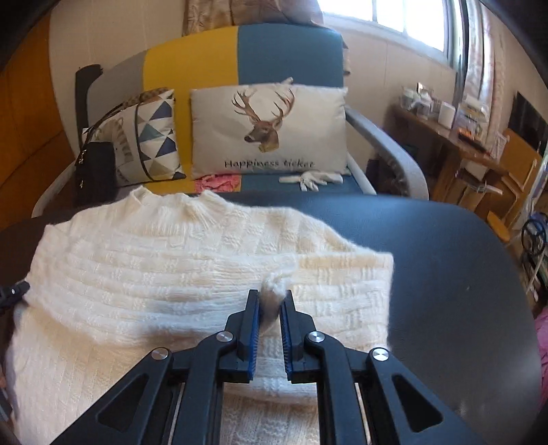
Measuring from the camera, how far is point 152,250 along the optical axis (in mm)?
197

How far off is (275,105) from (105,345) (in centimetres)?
65.1

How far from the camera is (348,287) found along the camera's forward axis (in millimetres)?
159

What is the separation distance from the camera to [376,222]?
238 millimetres

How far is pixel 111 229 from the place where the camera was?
0.727 ft

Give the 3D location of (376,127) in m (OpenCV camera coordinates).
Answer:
(0.331, -0.349, 0.524)

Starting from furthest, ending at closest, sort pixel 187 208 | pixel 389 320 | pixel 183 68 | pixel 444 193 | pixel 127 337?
pixel 444 193
pixel 183 68
pixel 187 208
pixel 389 320
pixel 127 337

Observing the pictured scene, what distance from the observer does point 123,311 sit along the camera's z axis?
0.15m

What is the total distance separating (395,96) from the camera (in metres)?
0.76

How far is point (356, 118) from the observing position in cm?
57.2

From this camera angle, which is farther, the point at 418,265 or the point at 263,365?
the point at 418,265

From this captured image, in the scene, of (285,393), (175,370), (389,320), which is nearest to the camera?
(175,370)

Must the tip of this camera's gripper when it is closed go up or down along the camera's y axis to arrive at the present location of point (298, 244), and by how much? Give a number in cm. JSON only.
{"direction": "up", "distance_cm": 3.2}

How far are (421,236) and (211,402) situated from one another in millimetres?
279

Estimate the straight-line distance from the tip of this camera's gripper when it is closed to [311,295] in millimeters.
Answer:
42

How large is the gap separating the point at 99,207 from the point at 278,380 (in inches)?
13.15

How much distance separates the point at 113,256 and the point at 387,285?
0.918ft

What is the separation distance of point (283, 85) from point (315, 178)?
326 millimetres

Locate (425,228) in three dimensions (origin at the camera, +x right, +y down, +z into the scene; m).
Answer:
(0.213, -0.016, 0.230)

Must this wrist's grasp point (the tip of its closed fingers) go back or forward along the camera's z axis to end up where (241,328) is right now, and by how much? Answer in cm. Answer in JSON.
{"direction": "back", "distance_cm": 4.5}

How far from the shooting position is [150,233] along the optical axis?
214 millimetres

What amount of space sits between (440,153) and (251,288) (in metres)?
1.34

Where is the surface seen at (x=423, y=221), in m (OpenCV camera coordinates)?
(0.217, -0.026, 0.239)

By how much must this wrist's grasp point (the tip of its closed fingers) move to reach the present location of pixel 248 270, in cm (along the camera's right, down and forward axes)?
(-1.9, -1.1, 4.5)

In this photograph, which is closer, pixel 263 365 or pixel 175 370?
pixel 175 370

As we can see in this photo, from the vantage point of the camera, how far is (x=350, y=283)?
161 millimetres
